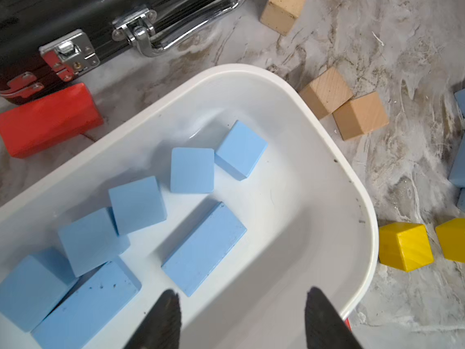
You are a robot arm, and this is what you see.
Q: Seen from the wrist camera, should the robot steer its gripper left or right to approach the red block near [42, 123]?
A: left
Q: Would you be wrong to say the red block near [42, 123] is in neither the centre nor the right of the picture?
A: no
